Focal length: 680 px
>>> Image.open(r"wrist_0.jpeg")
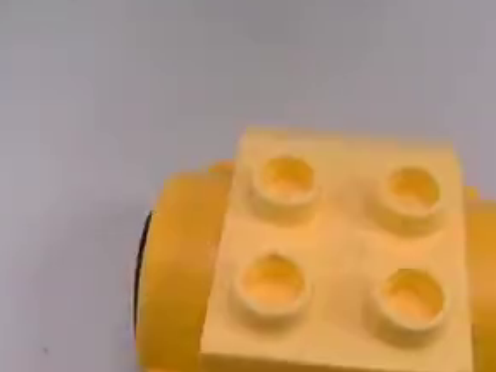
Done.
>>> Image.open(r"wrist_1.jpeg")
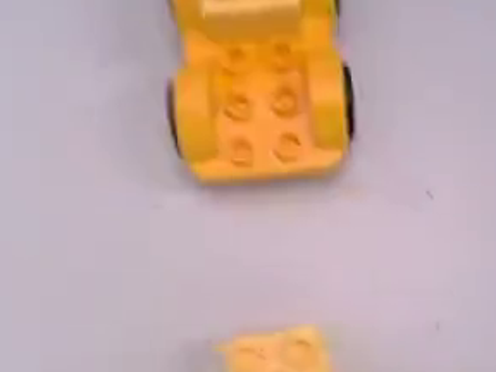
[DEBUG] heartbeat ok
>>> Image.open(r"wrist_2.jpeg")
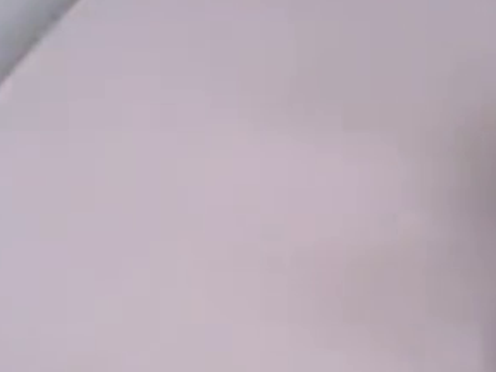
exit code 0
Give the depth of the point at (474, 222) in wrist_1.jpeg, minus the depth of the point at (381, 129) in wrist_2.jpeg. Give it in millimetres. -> -130 mm
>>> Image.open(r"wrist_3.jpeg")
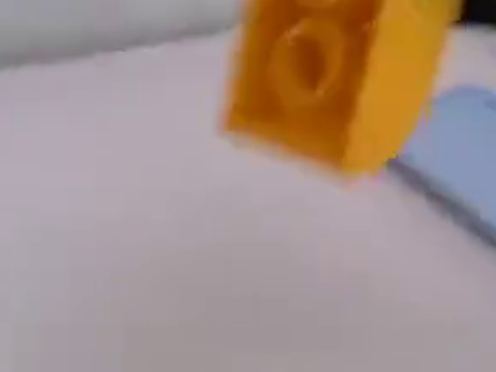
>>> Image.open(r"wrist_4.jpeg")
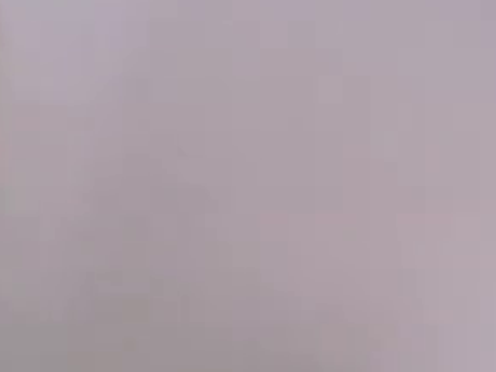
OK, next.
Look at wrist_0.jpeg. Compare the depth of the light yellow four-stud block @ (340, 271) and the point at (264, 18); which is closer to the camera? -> the light yellow four-stud block @ (340, 271)
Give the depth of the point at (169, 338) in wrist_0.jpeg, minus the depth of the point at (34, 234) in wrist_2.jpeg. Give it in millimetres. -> -255 mm
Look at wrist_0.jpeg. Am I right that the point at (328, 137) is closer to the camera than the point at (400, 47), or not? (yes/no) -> yes
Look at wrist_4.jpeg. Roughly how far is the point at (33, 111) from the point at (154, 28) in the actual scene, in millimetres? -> 42 mm
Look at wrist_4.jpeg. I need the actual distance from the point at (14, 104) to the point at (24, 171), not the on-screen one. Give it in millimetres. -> 21 mm
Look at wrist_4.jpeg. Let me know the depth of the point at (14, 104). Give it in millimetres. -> 197 mm
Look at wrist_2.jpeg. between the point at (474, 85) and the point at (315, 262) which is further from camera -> the point at (474, 85)
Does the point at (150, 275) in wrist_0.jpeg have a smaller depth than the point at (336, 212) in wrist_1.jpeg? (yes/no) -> yes
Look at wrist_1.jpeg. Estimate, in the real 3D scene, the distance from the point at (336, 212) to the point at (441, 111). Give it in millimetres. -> 54 mm
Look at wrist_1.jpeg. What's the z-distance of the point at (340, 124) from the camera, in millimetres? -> 221 mm
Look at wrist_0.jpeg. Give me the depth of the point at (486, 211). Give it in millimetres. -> 101 mm
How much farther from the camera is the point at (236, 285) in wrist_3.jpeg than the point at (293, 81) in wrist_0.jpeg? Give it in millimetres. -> 208 mm
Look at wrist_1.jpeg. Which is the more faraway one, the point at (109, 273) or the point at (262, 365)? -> the point at (109, 273)
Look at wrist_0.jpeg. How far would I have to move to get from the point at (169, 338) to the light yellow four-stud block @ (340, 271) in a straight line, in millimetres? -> 27 mm
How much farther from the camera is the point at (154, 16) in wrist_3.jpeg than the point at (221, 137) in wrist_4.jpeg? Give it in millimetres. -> 372 mm
